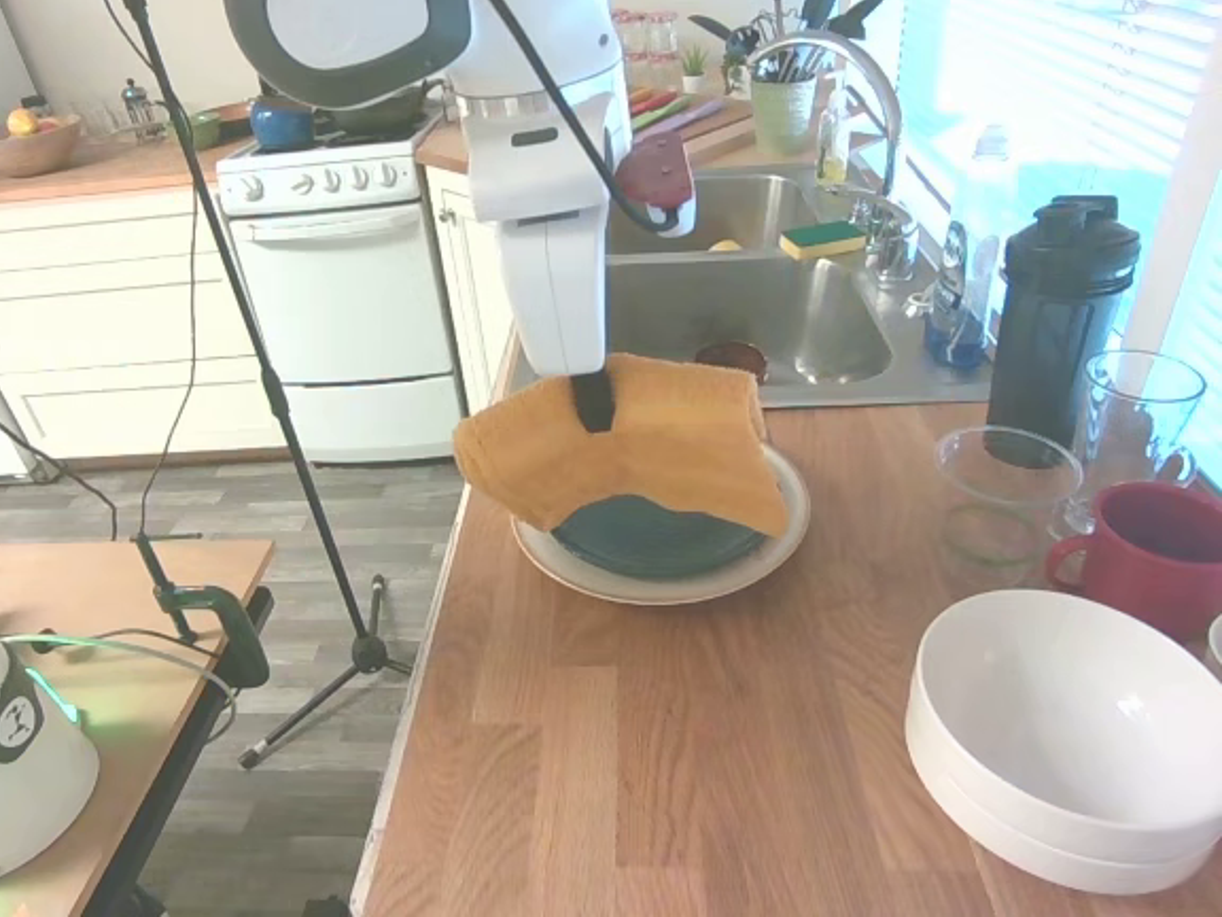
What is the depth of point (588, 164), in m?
0.37
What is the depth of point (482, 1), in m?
0.37
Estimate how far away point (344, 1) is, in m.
0.35
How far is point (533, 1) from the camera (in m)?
0.37
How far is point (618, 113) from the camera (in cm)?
40.4
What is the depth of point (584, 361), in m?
0.41
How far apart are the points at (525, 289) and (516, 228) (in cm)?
2.9
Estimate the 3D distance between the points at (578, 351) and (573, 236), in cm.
5.5
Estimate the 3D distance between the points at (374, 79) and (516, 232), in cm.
9.2
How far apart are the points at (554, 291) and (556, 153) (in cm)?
6.2
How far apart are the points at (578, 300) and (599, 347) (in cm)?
2.7
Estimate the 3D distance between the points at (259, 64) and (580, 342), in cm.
19.5
